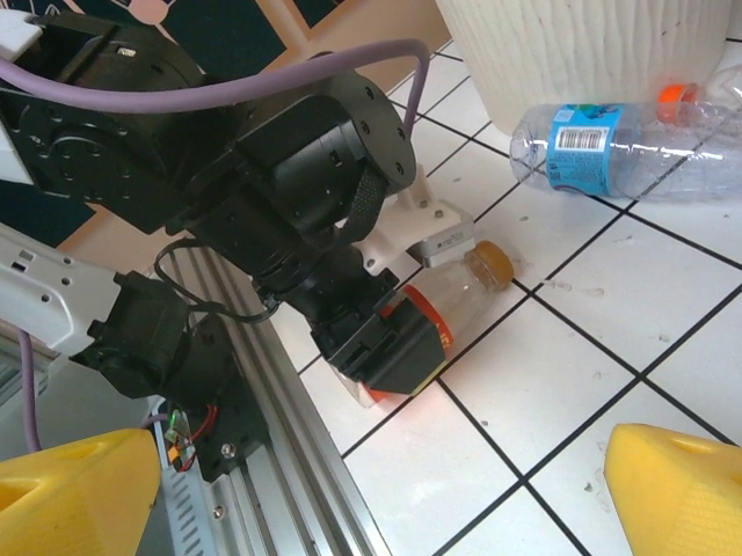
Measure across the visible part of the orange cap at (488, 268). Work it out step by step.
Physical size ≈ 2.9 cm
Opposite edges: (477, 279), (504, 253)
Apparent size = sqrt((504 - 477)^2 + (279 - 253)^2) = 37 px
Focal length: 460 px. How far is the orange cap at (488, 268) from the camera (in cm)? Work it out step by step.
Depth = focal length * physical size / apparent size = 460 * 2.9 / 37 = 36.1 cm
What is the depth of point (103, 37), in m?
0.20
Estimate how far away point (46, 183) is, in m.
0.20
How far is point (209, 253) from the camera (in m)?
0.64
